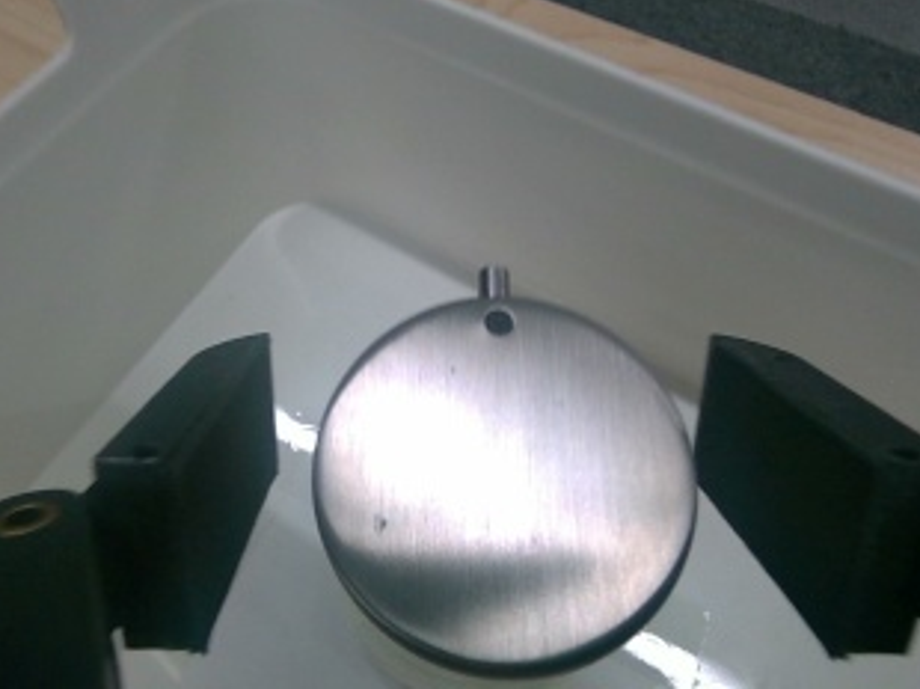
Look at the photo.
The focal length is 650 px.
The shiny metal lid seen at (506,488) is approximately 0.05 m in width.
